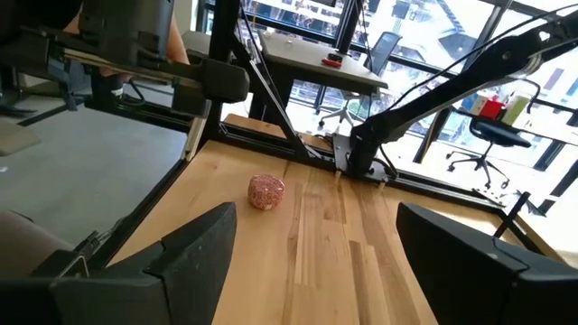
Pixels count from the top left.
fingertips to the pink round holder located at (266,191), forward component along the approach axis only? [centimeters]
34.8 centimetres.

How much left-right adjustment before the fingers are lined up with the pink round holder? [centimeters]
Something like 5.8 centimetres left.

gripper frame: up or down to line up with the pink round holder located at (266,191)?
It's down.

